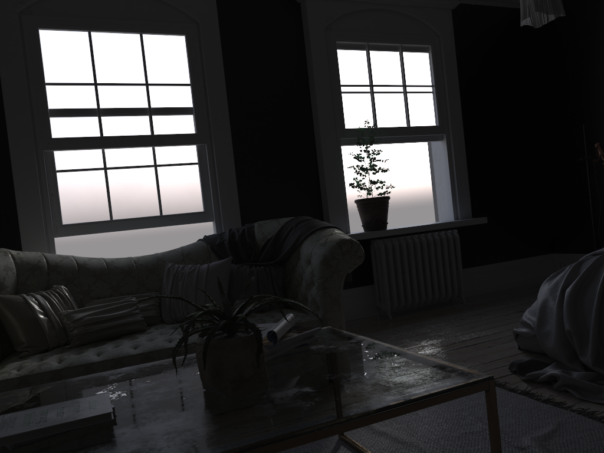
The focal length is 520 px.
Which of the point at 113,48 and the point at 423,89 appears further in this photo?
the point at 423,89

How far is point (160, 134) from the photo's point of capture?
15.3 feet

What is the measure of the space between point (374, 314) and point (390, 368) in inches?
153

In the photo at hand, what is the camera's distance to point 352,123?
5.50 meters

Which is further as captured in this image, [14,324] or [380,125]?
[380,125]

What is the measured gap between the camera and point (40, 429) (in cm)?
139

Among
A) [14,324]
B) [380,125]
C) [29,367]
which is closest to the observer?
[29,367]

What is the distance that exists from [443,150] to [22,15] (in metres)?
4.35

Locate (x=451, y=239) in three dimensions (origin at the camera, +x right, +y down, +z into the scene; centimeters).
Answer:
(161, 3, 562)

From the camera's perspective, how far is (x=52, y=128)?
4344mm

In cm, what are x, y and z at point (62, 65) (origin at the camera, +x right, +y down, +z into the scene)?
(-200, -143, 438)

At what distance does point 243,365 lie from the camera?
1.61m

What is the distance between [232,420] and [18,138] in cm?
368

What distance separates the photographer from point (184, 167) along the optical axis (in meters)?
4.83

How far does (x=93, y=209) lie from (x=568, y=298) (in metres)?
3.72

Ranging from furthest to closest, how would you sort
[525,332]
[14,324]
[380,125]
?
1. [380,125]
2. [525,332]
3. [14,324]

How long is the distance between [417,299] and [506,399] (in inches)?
102

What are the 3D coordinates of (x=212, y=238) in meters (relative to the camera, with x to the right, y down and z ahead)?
(-0.75, 0.01, 4.36)

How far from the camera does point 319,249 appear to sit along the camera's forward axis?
3.69 m

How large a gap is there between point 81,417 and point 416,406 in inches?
36.5

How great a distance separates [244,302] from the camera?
1.74 meters

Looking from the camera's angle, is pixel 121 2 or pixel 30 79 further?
pixel 121 2

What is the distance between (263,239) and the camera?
4234mm
